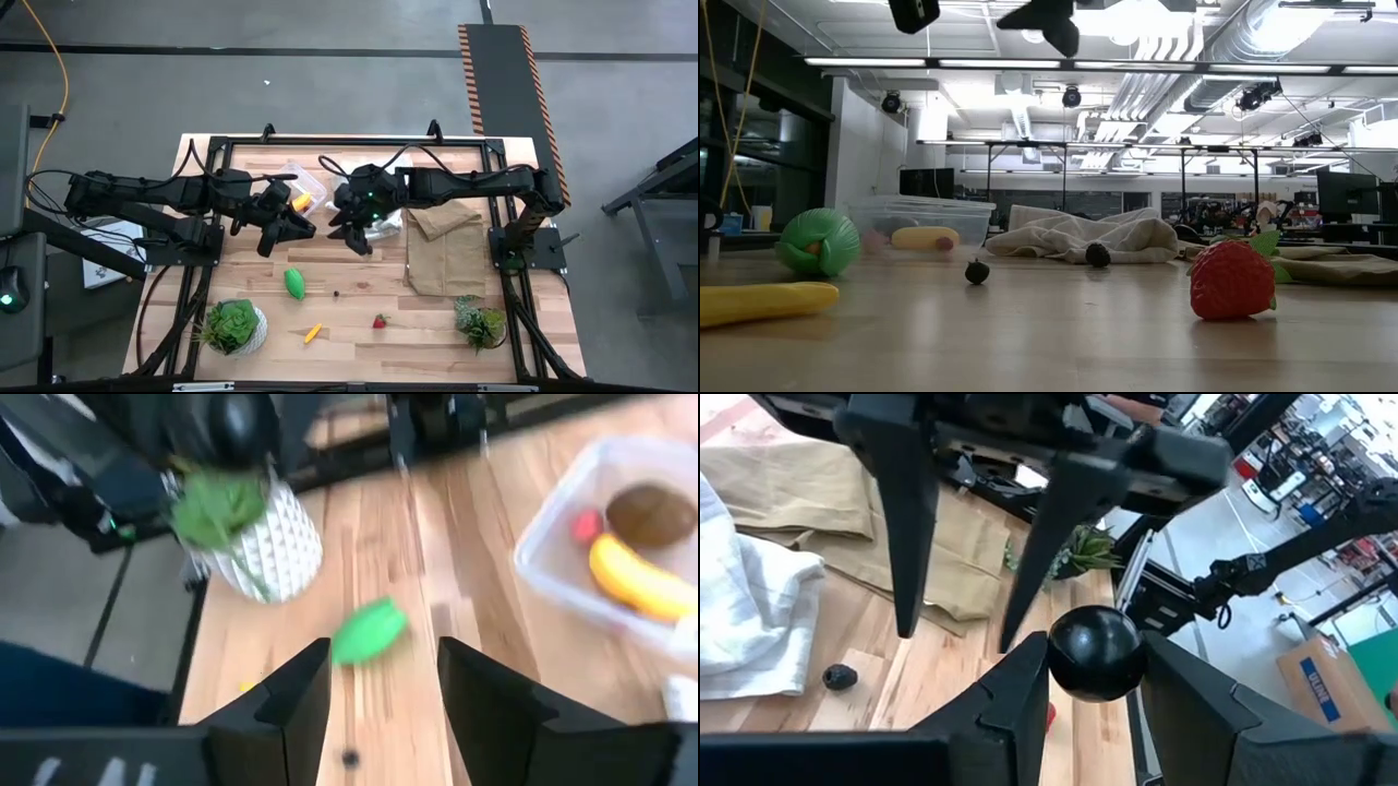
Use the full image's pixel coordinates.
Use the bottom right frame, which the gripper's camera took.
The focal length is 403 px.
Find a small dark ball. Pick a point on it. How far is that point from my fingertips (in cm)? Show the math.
Where the fingertips would meet: at (1101, 652), depth ~ 11.0 cm
Small dark ball: at (1093, 654), depth ~ 9.5 cm
Forward = object depth - fingertip depth = 9.5 - 11.0 = -1.5 cm
Right of the fingertips ~ -0.3 cm
Down from the fingertips ~ -0.2 cm
Straight-line distance = sqrt(forward**2 + right**2 + down**2) = sqrt((-1.5)**2 + (-0.3)**2 + (-0.2)**2) = 1.5 cm
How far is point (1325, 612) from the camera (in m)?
4.381
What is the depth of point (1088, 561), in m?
0.607
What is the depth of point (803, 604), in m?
0.374
